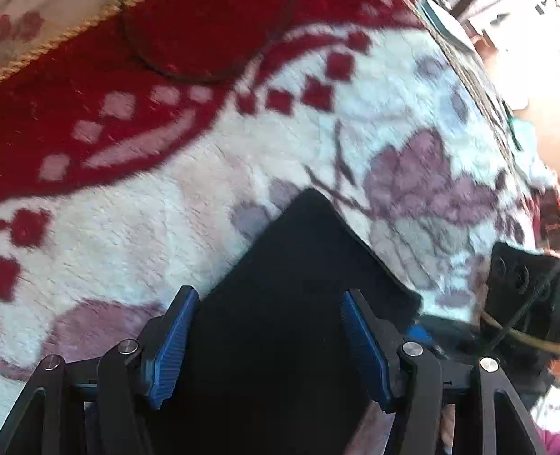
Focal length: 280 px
- Which is closer: the black pants at 273,339, the point at 148,357?
= point at 148,357
- Give me the range from the camera to the point at 377,126. (Unit: centimetres) Just the number.
= 20.8
- what is distance of the point at 155,33 to the camera
(Unit: centimetres) Just the number.
= 15.9
